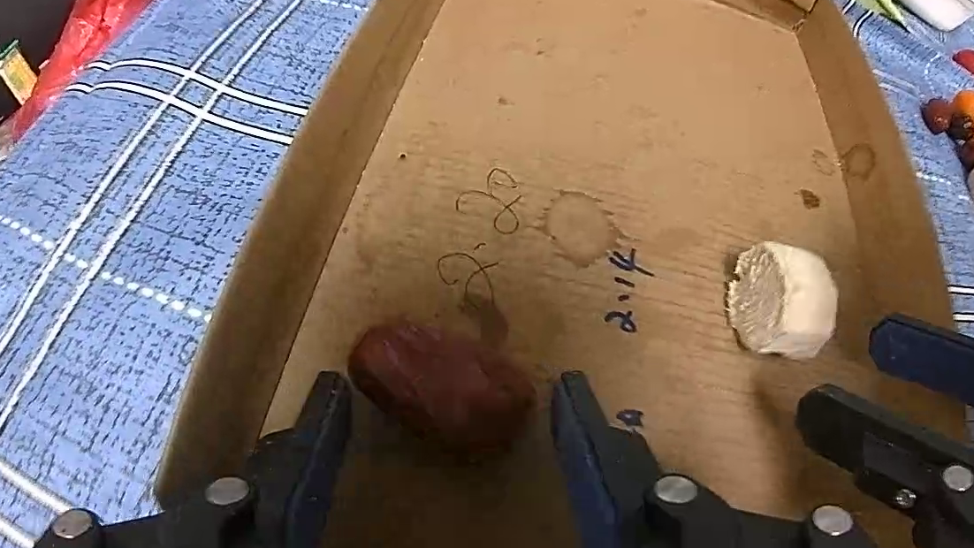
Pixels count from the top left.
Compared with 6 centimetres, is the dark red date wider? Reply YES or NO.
NO

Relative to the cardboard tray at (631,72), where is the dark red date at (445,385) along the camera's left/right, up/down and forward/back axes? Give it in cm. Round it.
8 centimetres to the left, then 10 centimetres down, then 10 centimetres back

